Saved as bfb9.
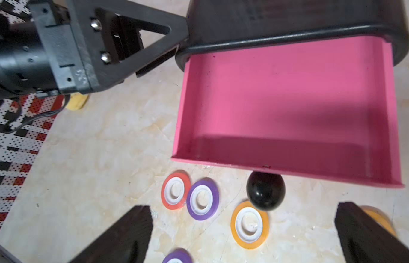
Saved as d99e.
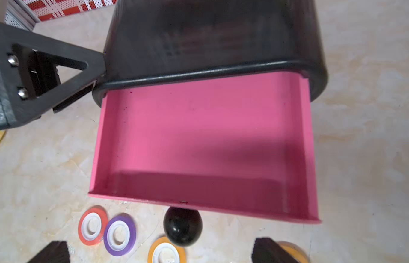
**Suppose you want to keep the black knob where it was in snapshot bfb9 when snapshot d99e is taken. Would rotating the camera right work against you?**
yes

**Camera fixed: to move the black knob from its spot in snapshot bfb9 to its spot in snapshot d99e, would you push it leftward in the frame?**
yes

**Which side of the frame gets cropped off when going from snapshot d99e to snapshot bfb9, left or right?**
right

